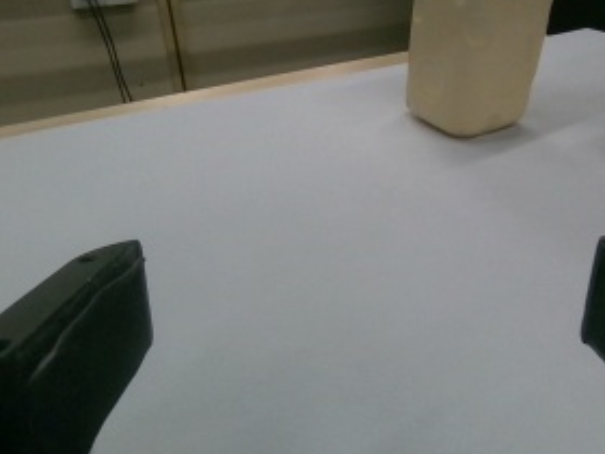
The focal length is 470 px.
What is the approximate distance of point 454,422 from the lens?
0.18 m

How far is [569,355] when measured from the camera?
0.647 feet

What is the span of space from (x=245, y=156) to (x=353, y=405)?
0.22 m

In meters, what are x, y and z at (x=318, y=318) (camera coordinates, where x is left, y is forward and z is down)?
(-0.008, 0.221, 0.043)

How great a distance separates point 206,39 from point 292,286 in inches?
56.72

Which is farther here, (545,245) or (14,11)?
(14,11)

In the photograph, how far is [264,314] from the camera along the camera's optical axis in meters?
0.22

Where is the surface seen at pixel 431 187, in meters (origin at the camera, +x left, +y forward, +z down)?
(-0.086, 0.312, -0.027)

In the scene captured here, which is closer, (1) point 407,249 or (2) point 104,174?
(1) point 407,249

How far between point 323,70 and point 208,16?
1.04 meters

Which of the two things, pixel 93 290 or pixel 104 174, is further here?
pixel 104 174

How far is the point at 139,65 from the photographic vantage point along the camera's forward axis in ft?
4.70

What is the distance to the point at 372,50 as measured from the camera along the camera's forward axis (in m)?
1.84

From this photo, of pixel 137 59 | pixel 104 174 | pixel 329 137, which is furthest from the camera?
pixel 137 59

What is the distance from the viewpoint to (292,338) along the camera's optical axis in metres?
0.21

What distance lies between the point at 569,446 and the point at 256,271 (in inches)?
6.22

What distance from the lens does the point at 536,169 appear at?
32.7 centimetres

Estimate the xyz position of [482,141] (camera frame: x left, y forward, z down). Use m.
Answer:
(-0.142, 0.364, -0.067)

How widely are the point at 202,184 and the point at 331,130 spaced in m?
0.12

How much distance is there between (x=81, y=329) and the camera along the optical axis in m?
0.07

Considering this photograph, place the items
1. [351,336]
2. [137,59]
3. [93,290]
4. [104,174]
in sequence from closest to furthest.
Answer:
[93,290], [351,336], [104,174], [137,59]

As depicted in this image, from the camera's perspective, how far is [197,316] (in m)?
0.22

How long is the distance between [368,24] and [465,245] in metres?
1.71
